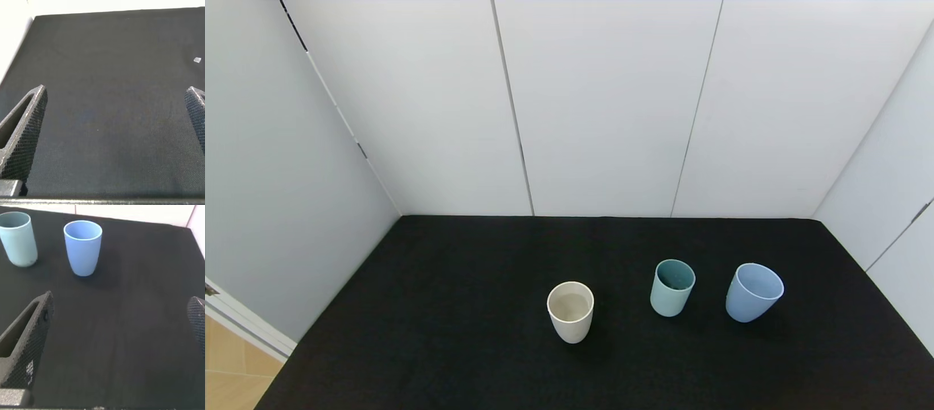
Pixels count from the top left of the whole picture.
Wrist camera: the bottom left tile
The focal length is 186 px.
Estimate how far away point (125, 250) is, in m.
0.52
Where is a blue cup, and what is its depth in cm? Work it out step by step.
Position in the image: (82, 247)
Edges: (83, 220), (83, 276)
Apparent size = 276 - 220 = 56 px
Physical size: about 12.0 cm
Distance = focal length * physical size / apparent size = 186 * 12.0 / 56 = 39.9 cm
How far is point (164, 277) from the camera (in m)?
0.46
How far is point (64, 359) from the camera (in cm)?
30.7
